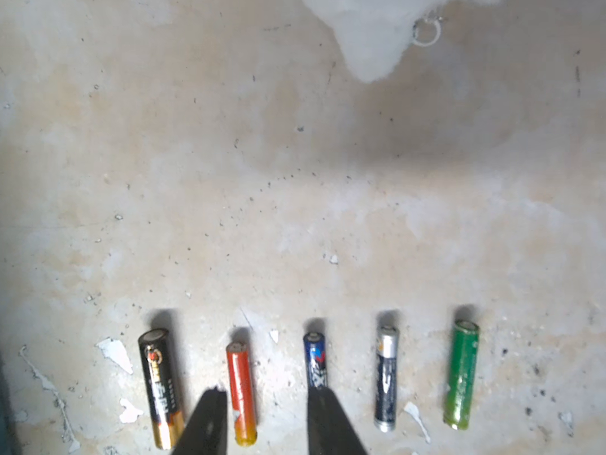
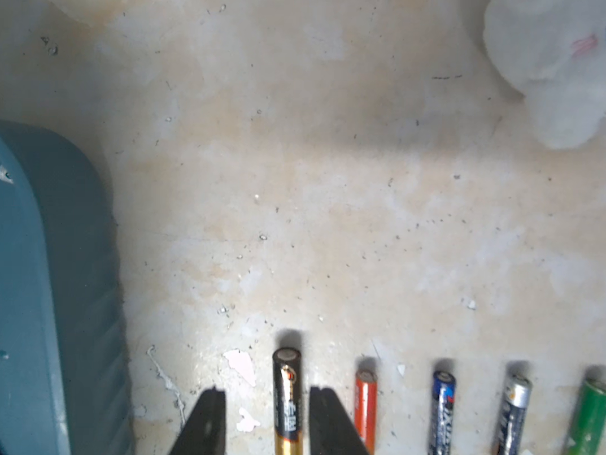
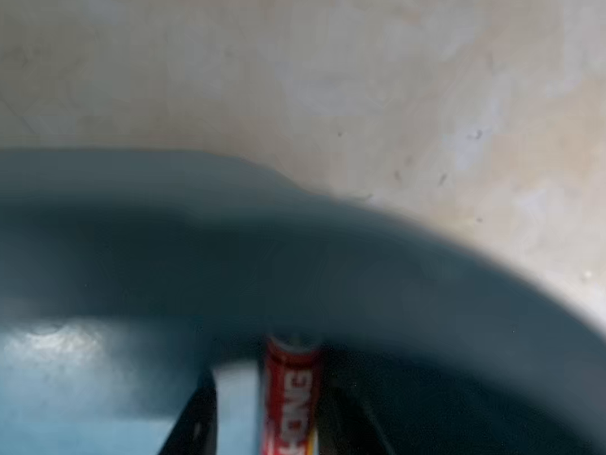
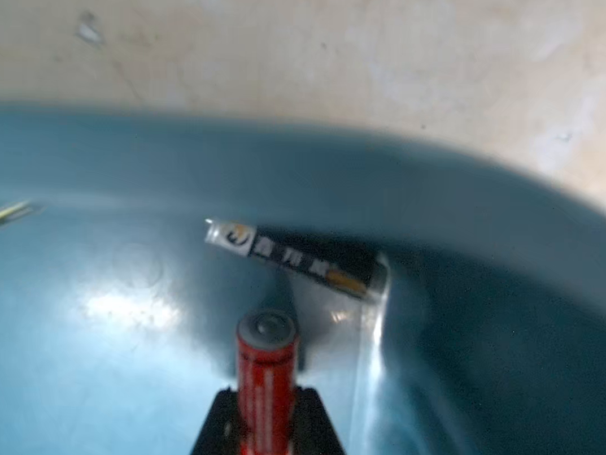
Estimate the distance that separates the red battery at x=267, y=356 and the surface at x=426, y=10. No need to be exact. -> 0.07 m.
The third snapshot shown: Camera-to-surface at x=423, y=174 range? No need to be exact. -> 0.09 m.
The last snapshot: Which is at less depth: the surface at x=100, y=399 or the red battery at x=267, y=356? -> The red battery at x=267, y=356.
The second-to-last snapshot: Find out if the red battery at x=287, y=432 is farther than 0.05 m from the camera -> Yes.
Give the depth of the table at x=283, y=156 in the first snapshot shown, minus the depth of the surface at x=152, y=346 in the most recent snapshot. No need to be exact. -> 0.07 m.
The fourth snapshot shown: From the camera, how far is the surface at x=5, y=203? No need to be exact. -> 0.08 m.
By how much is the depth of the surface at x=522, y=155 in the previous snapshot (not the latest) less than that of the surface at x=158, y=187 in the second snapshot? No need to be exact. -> 0.08 m.
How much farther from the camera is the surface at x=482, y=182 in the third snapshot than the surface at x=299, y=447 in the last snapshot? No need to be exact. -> 0.02 m.
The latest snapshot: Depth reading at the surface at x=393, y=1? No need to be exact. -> 0.08 m.
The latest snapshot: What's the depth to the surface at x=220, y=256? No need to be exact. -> 0.09 m.
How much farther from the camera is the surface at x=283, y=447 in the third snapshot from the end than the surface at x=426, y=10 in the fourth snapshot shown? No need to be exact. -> 0.11 m.
